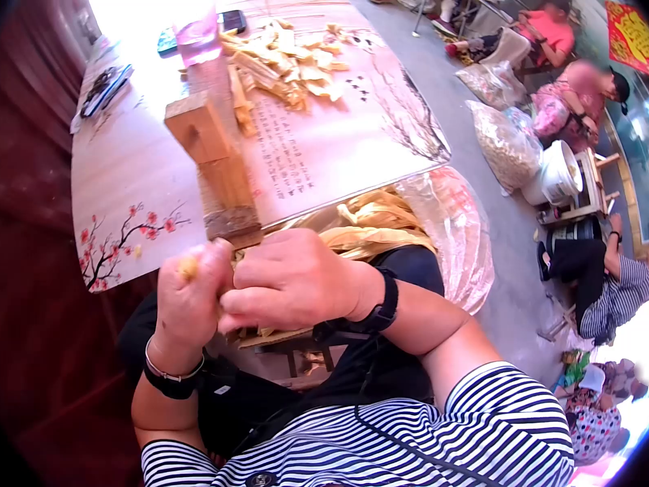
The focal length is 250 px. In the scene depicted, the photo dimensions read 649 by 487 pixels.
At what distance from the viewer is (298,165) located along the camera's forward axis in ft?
0.987

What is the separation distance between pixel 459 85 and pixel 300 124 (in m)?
1.431

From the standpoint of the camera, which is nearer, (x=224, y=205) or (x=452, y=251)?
(x=224, y=205)

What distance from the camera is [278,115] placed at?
30.1cm

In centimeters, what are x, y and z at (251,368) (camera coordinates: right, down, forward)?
(-24.1, 42.1, 73.7)

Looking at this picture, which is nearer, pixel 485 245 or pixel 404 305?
pixel 404 305

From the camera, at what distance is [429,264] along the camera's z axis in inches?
14.19

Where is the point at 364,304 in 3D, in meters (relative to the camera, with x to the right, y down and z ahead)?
(0.037, 0.058, 0.228)

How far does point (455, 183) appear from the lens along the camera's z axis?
0.470m

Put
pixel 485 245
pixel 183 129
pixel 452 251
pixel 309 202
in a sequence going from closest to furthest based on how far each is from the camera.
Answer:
1. pixel 183 129
2. pixel 309 202
3. pixel 452 251
4. pixel 485 245

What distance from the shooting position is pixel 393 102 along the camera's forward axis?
0.345 meters

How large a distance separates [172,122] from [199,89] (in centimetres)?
15.0

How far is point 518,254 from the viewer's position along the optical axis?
1007 millimetres

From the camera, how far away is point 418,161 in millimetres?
341

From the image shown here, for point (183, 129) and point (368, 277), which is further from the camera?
point (368, 277)

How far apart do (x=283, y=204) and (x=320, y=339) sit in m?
0.162

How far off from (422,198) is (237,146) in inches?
13.45

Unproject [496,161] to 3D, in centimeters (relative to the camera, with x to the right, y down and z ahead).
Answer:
(86.4, -39.1, 97.8)

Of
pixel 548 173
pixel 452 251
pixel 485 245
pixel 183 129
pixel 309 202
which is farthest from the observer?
pixel 548 173

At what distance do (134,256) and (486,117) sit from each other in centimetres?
148.5

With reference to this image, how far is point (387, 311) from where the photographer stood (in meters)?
0.241

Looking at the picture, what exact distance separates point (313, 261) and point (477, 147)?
127.9cm

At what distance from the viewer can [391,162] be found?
1.077ft
